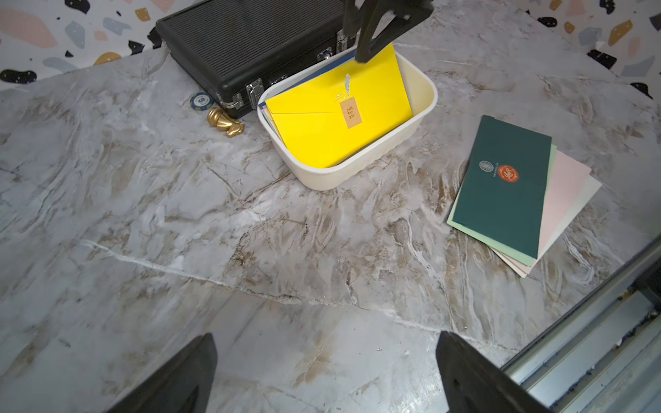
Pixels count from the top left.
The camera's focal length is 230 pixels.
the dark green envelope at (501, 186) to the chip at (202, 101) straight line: 49.4cm
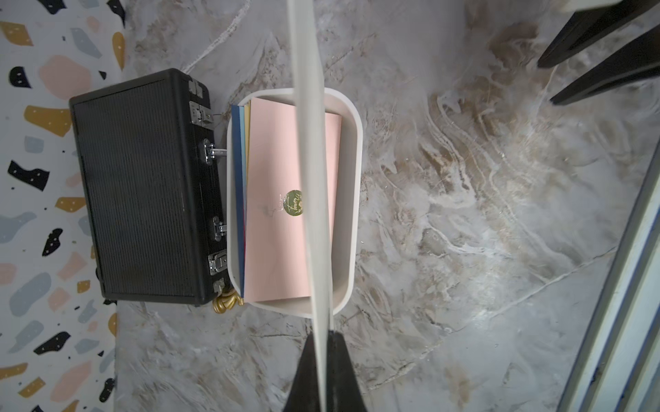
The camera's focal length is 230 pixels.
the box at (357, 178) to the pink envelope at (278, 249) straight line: 12.5cm
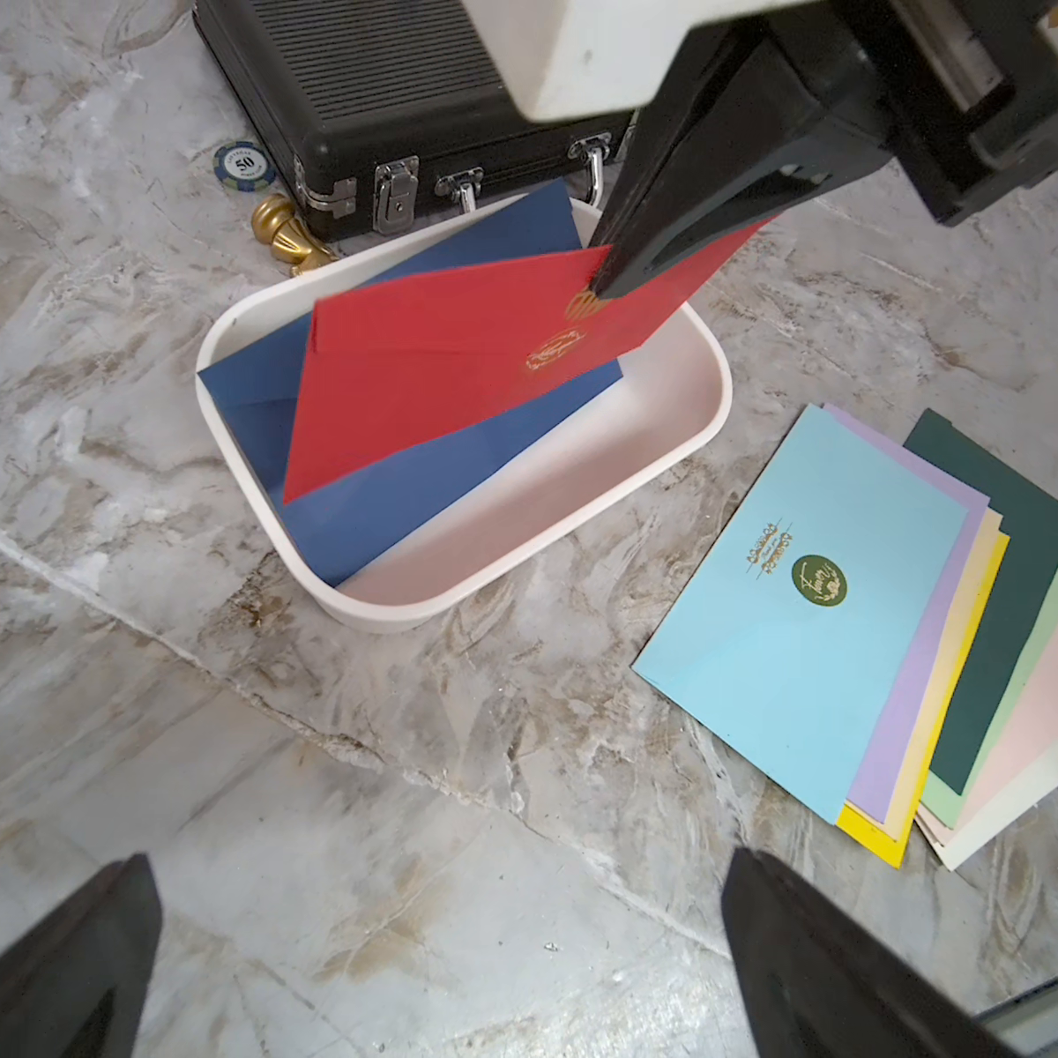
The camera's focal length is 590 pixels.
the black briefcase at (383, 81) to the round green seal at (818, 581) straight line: 36.1cm
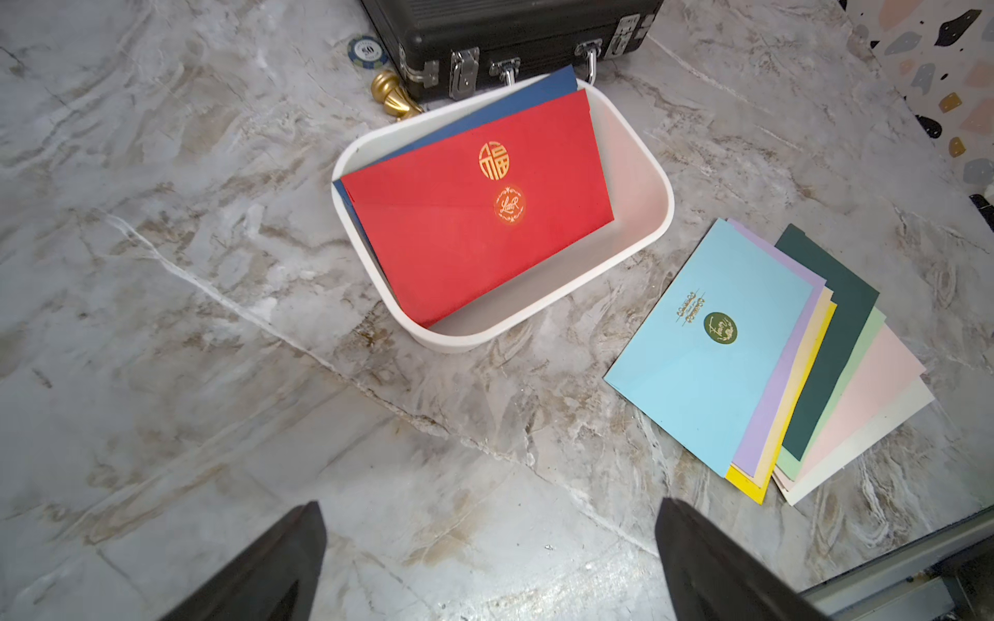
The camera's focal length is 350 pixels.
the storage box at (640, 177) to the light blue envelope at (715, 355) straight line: 16.3cm
